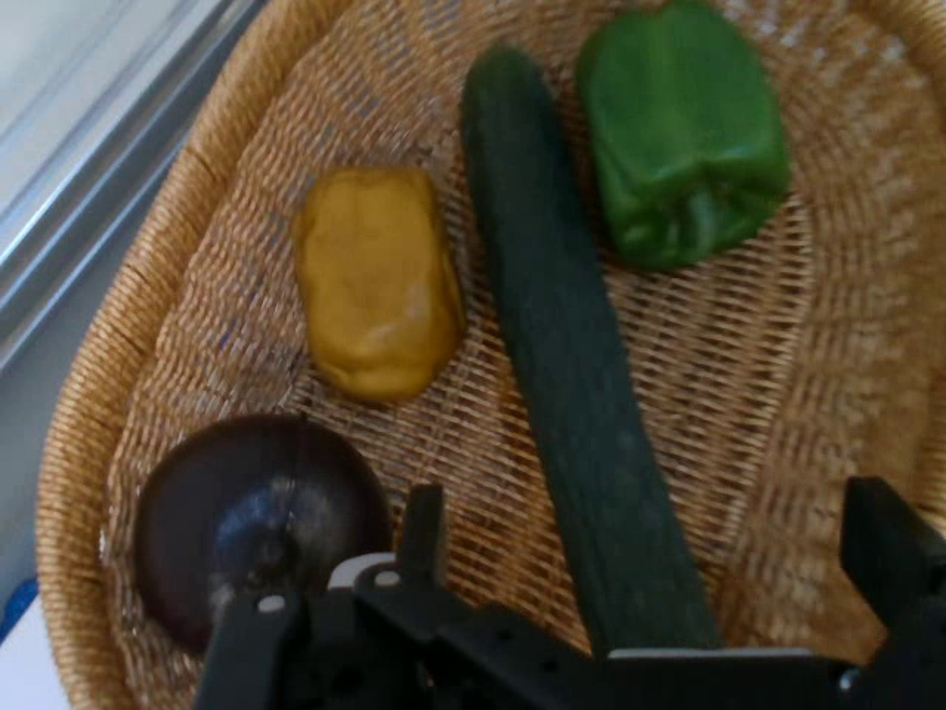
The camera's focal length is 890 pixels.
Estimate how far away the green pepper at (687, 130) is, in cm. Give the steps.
Real size ≈ 6.1 cm
Endpoints: (592, 153), (779, 110)
Apparent size = sqrt((779 - 592)^2 + (153 - 110)^2) = 192 px
Distance = focal length * real size / apparent size = 890 * 6.1 / 192 = 28.3 cm
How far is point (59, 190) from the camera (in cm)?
40.1
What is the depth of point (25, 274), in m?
0.397
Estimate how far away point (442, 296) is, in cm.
31.1
